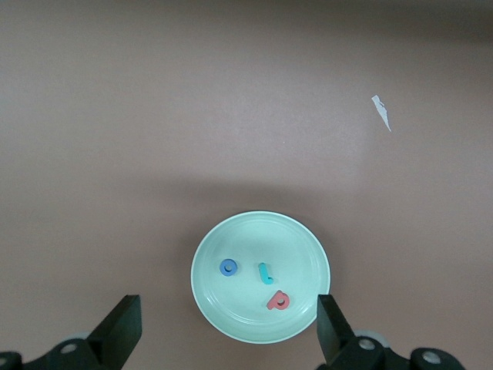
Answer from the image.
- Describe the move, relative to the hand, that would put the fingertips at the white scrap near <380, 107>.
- Roughly 19.4 centimeters right, 15.2 centimeters up and 26.5 centimeters forward.
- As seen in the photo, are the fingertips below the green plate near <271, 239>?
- Yes.
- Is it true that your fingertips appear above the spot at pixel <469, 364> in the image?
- Yes.
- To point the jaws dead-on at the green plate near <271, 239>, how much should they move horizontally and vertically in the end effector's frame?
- To center the green plate near <271, 239> on the tool axis, the gripper moves 4.3 centimeters right and 3.6 centimeters down.
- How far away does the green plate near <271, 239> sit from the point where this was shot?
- It's roughly 43.7 centimeters from the lens.
